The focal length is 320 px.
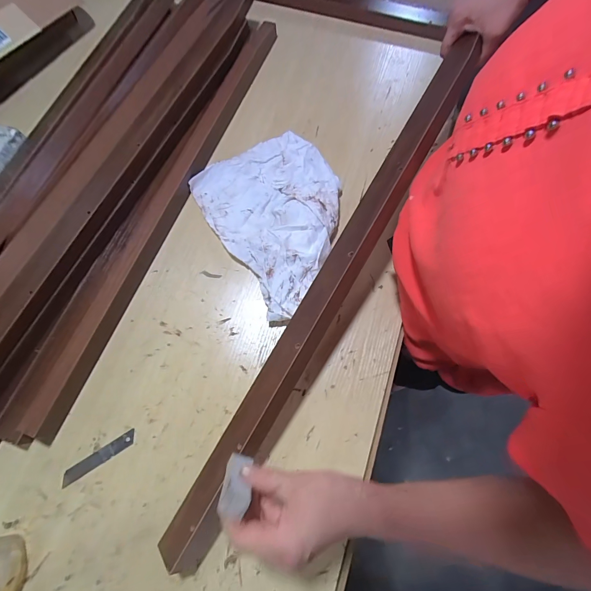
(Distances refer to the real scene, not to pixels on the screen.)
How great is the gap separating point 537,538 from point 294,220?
42.8cm

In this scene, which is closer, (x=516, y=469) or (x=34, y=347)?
(x=34, y=347)

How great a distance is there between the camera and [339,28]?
0.67m

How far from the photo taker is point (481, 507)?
286mm

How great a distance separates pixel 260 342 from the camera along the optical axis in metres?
0.45

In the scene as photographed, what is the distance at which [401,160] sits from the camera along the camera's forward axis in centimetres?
40.5

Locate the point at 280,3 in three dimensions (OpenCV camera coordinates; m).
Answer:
(-0.033, -0.632, 0.686)

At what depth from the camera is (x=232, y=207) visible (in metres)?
0.52

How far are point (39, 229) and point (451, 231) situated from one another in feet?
1.74

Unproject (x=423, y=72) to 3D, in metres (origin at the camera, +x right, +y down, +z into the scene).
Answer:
(0.248, -0.431, 0.611)

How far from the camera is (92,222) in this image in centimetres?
45.0

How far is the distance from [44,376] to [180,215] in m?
0.30

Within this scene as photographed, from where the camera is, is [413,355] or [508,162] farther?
[413,355]

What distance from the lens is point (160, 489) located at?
396 mm

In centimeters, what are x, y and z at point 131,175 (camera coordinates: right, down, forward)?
(-24.8, -18.2, 48.0)

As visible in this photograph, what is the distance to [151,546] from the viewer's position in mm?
376

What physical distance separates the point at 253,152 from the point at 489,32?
367 millimetres

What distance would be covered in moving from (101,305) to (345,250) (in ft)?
1.16

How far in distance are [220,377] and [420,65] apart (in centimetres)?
68.4

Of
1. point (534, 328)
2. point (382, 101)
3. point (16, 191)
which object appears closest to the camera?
point (534, 328)

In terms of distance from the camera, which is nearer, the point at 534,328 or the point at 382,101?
the point at 534,328

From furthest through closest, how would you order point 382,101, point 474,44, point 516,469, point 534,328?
point 516,469, point 382,101, point 474,44, point 534,328

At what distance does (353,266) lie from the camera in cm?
38.4
